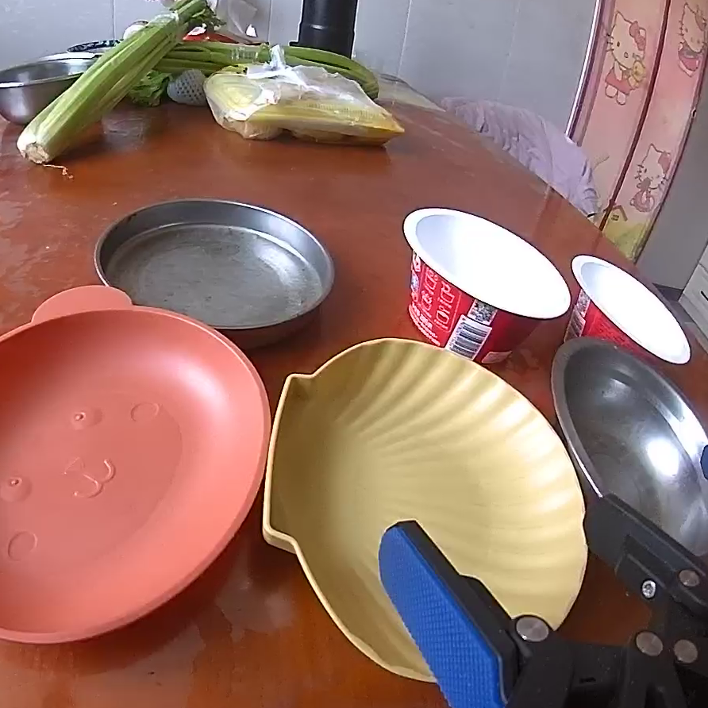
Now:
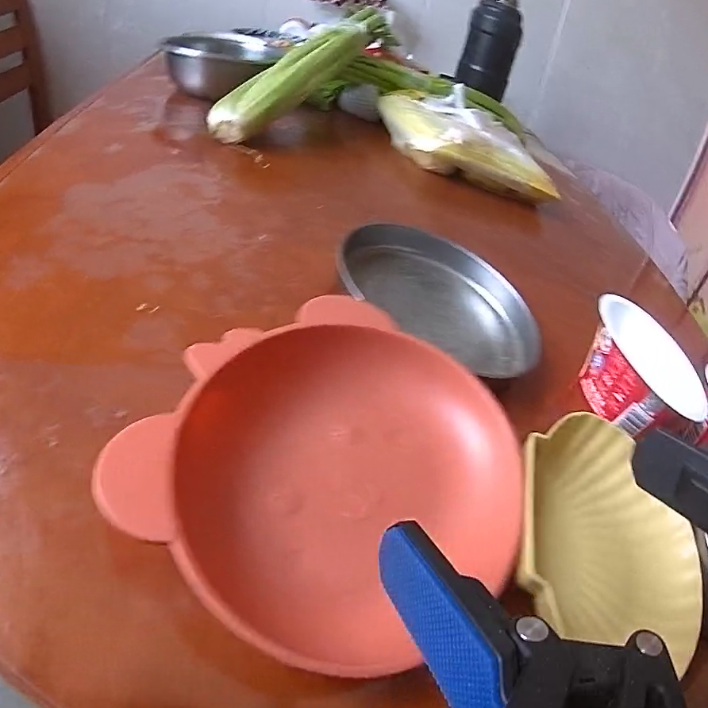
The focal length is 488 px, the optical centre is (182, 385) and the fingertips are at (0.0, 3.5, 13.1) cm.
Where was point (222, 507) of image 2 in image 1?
out of view
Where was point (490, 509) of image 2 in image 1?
[230, 463]
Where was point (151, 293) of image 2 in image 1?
out of view
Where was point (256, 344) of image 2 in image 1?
out of view
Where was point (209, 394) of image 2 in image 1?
out of view
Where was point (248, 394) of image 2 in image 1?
out of view
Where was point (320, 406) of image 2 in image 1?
[60, 396]
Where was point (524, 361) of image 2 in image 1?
[318, 302]
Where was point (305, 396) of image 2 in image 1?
[45, 389]
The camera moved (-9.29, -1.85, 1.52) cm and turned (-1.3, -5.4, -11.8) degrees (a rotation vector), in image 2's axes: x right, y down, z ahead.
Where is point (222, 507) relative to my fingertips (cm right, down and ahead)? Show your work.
Match in image 1: out of view, so can't triangulate
Depth by eye ≈ 16.7 cm
Right of the camera = (x − centre x) × depth / focal length = (222 − 182) × 16.7 / 488 = 1.4 cm
Down from the camera = (y − centre y) × depth / focal length = (507 − 385) × 16.7 / 488 = 4.2 cm
Offset = (right, down, depth) − fingertips = (1.4, 4.2, 16.7) − (0.0, 3.5, 13.1) = (1.4, 0.7, 3.6) cm
Between the fingers? no
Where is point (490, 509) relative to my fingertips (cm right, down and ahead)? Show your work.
Match in image 1: (230, 463)
Lens distortion: too large to triangulate
Depth by eye ≈ 16.1 cm
Right of the camera ≈ 12.2 cm
Down from the camera ≈ 4.9 cm
Offset = (right, down, depth) − fingertips = (12.2, 4.9, 16.1) − (0.0, 3.5, 13.1) = (12.2, 1.4, 3.0) cm
Between the fingers? no
